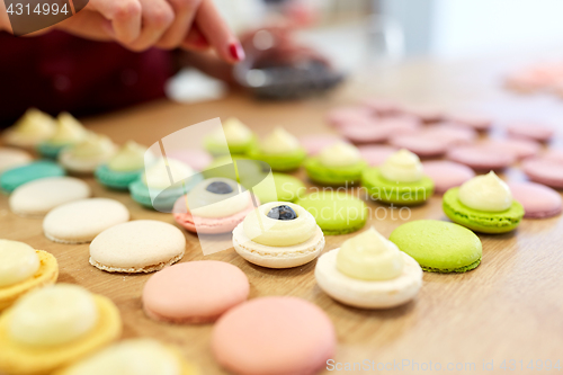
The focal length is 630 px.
Please identify which of the green macaron located at column 439, row 246 and the cream swirl located at column 53, row 315 is nearest the camera.
A. the cream swirl
B. the green macaron
A
How long do you think the cream swirl located at column 53, row 315 is?
A. 3.2 cm
B. 6.5 cm
A
Depth to the pink macaron located at column 194, row 292, please.
A. 8.9 cm
B. 25.8 cm
C. 15.2 cm
B
